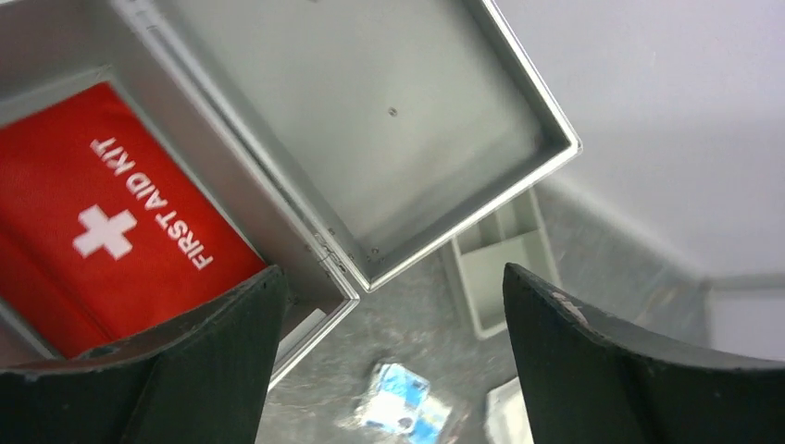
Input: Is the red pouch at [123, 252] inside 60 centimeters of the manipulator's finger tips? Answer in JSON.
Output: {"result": true}
